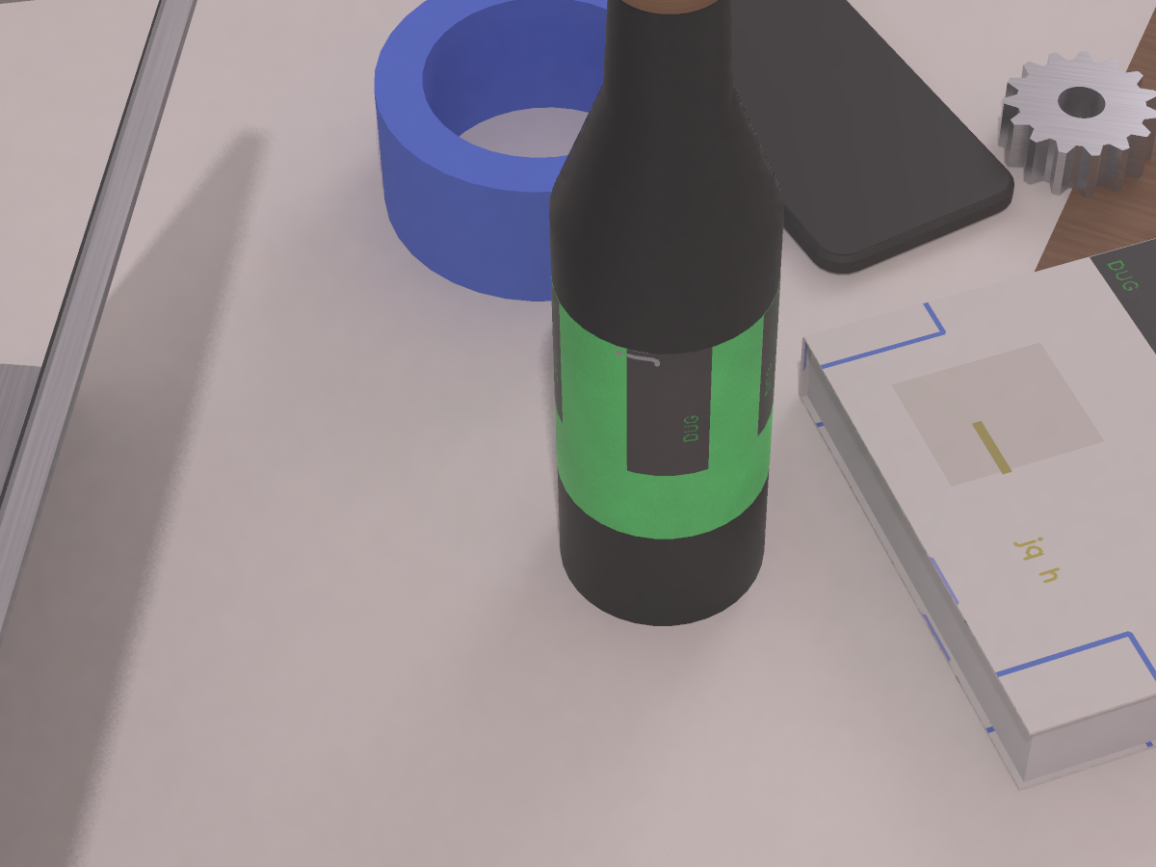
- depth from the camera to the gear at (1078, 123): 34.8 inches
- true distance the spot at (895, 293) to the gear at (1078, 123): 3.4 inches
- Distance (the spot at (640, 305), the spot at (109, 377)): 9.1 inches
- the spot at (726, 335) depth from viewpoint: 27.1 inches
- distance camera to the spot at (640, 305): 26.6 inches
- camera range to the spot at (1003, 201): 34.6 inches
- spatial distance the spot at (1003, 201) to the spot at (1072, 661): 7.9 inches
